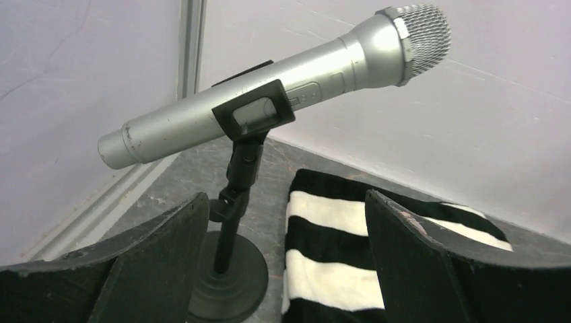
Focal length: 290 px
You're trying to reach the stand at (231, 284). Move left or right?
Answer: Left.
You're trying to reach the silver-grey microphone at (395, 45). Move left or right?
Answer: Right.
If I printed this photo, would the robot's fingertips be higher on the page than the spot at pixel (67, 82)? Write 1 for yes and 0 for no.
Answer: 0.
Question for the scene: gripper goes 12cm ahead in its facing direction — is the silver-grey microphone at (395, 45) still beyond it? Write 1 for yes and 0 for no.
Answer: 0
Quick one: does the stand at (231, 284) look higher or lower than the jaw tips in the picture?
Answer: Lower.
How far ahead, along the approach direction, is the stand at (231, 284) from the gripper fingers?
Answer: 1.6cm.
